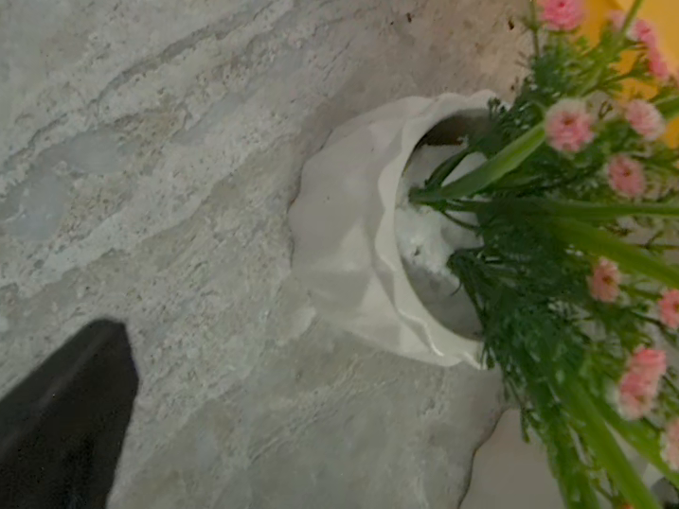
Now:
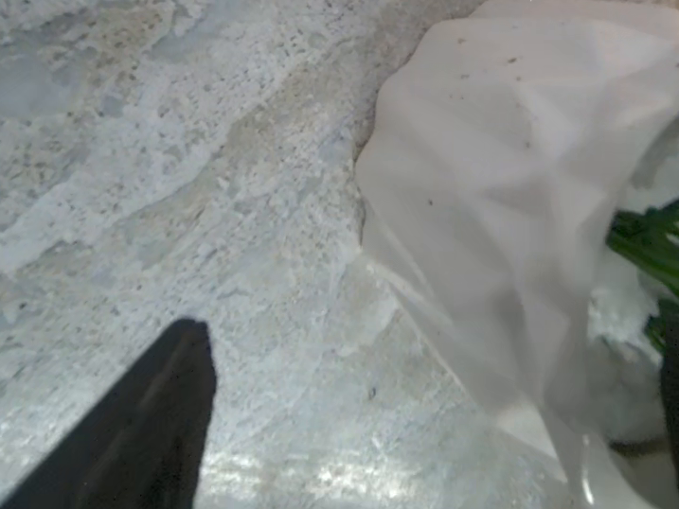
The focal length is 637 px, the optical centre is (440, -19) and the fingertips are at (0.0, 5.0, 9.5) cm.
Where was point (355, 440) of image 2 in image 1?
[286, 411]
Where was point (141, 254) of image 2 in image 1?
[157, 261]
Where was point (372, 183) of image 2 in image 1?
[297, 225]
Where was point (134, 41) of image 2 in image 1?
[162, 132]
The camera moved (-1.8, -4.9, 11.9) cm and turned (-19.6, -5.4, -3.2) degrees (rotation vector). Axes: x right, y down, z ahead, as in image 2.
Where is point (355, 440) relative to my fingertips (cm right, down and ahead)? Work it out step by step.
In image 1: (286, 411)
Lens distortion: small
Without the rotation = (286, 411) rotated by (19.6, 5.4, 3.2) degrees = (351, 135)
Disparity in y = 135 - 440 = -305 px
Pixels from centre = 135 - (-19) = 154 px
Depth = (focal length * move down - pixels from centre * move ahead) / disparity = (637 * (-4.9) - 154 * 11.9) / (-305) = (-3121.3 - 1832.6) / (-305) = -4953.9 / (-305) = 16.2 cm
Right of the camera ~ -2.2 cm
Down from the camera ~ 11.0 cm
From the fingertips = (right, down, depth) - fingertips = (-2.2, 11.0, 16.2) - (0.0, 5.0, 9.5) = (-2.2, 6.0, 6.7) cm
Would closing now pinch that exact spot? no
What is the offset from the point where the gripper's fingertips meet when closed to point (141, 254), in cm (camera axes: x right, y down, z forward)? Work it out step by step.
In image 1: (157, 261)
Lens distortion: small
Without the rotation = (157, 261) rotated by (19.6, 5.4, 3.2) degrees = (237, 9)
Disparity in y = 9 - 254 = -245 px
Pixels from centre = 9 - (-19) = 28 px
Depth = (focal length * move down - pixels from centre * move ahead) / disparity = (637 * (-4.9) - 28 * 11.9) / (-245) = (-3121.3 - 333.2) / (-245) = -3454.5 / (-245) = 14.1 cm
Right of the camera ~ -6.6 cm
Down from the camera ~ 5.7 cm
From the fingertips = (right, down, depth) - fingertips = (-6.6, 5.7, 14.1) - (0.0, 5.0, 9.5) = (-6.6, 0.7, 4.6) cm
Would closing now pinch that exact spot? no
